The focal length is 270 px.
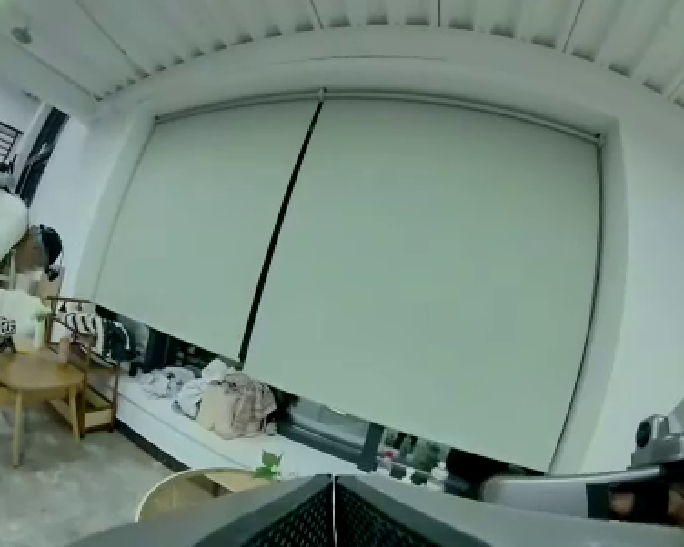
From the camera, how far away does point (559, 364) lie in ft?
3.601

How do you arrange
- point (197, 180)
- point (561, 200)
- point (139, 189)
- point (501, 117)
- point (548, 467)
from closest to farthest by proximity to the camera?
point (548, 467) < point (561, 200) < point (501, 117) < point (197, 180) < point (139, 189)

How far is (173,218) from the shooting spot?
1955mm

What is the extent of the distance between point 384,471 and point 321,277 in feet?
3.414

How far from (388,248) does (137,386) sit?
71.37 inches

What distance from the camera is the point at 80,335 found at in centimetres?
128.9

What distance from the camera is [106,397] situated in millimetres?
1465

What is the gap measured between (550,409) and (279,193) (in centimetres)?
193.8

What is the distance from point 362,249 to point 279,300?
0.545 metres

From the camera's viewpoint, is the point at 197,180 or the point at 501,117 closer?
the point at 501,117

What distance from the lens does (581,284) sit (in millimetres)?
1180

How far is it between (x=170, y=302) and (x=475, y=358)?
6.382 feet

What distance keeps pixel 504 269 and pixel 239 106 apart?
2257 millimetres

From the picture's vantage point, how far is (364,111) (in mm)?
1777

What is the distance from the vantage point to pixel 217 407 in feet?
3.966

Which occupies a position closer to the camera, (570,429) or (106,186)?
(570,429)

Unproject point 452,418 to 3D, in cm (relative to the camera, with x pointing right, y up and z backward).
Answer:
(54.1, -67.8, -114.2)

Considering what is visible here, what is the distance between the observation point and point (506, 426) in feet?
3.507

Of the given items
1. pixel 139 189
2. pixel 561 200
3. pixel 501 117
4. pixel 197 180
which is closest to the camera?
pixel 561 200

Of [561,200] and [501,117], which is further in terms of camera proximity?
[501,117]

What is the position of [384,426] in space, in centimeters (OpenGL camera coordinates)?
(21.8, -74.7, -120.6)

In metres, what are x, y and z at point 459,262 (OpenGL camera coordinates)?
(0.591, 0.071, -1.363)

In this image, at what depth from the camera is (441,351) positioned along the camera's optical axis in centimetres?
125.4
